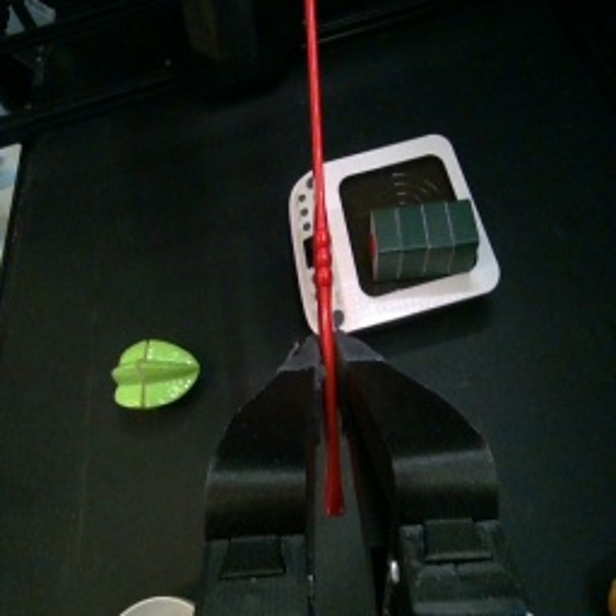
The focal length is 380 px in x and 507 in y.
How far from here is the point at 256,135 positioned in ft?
1.594

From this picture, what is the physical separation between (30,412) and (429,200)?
424 millimetres

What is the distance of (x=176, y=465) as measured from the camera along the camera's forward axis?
33.0 centimetres

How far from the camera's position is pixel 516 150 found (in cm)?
44.0

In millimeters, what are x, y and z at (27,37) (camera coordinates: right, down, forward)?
(-442, -316, 587)

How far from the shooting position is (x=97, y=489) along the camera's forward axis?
1.075 feet

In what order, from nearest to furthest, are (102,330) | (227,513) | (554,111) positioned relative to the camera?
1. (227,513)
2. (102,330)
3. (554,111)

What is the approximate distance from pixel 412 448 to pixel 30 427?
406 millimetres

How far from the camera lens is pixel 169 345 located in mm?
349

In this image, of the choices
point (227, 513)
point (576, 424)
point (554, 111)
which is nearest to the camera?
point (227, 513)

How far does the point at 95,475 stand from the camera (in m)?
0.333

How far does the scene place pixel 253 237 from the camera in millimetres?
423

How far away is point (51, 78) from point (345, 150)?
461 millimetres

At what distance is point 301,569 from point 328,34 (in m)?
0.568

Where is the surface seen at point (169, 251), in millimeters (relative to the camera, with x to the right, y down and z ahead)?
(-158, -46, 426)

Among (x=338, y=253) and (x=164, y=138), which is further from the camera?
(x=164, y=138)

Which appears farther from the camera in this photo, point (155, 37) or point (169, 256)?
point (155, 37)

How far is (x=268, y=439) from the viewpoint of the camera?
3.17 inches

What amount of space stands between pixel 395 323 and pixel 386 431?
0.911 ft

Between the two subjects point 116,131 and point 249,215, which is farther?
point 116,131

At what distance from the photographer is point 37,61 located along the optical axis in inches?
23.11

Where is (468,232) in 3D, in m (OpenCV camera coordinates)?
(0.136, -0.048, 0.324)

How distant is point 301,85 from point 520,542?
46.1 centimetres
